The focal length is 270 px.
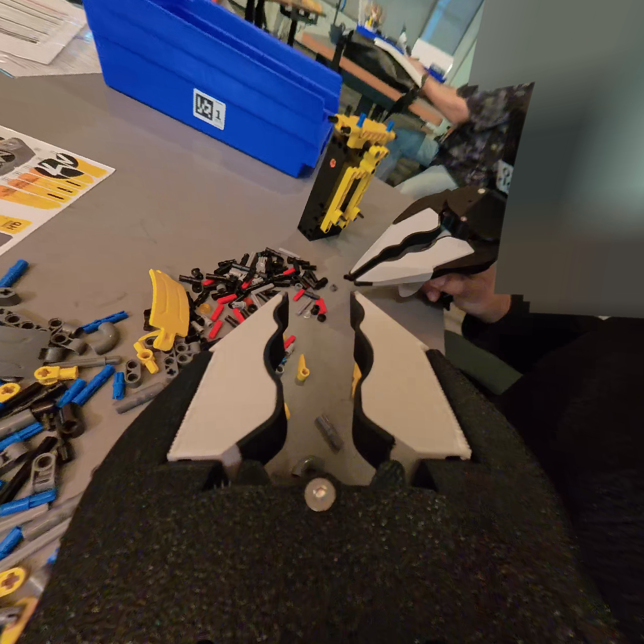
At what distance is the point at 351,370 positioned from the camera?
0.227 m

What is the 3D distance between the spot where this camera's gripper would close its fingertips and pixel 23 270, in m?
0.191

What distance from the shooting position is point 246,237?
276 mm

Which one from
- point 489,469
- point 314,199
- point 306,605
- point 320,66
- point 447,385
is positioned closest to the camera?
point 306,605

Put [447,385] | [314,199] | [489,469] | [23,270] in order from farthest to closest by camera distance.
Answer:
[314,199] → [23,270] → [447,385] → [489,469]

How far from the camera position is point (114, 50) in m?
0.316

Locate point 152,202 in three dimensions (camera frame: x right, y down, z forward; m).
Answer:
(-0.160, -0.113, 0.255)

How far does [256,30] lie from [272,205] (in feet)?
1.097

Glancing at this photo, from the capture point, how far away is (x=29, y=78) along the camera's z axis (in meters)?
0.293

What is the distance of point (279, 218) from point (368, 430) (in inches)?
11.73

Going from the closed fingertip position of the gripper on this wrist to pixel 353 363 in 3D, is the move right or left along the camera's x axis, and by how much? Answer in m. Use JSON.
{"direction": "right", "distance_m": 0.027}

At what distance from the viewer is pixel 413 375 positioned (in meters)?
0.084

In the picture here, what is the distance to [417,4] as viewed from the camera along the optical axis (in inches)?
181.10

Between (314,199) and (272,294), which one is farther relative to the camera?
(314,199)

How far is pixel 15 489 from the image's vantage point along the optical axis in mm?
115

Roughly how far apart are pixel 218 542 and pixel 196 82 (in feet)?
1.476

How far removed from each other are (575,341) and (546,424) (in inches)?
3.86

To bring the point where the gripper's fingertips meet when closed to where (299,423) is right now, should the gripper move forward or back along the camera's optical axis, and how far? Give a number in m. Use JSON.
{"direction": "forward", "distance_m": 0.031}

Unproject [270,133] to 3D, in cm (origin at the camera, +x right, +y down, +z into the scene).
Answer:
(-6.7, -24.7, 35.3)

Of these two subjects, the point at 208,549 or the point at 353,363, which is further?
the point at 353,363

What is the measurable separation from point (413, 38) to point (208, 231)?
6.232 m

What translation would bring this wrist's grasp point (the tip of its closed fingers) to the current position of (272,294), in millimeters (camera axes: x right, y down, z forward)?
(-44, -10, 88)

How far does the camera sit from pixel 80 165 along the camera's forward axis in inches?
9.74

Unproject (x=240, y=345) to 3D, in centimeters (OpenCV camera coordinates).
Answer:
(-2.9, 0.8, 9.6)

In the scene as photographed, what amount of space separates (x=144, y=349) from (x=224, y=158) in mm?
299

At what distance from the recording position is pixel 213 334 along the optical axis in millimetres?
193

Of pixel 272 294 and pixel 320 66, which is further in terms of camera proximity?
pixel 320 66
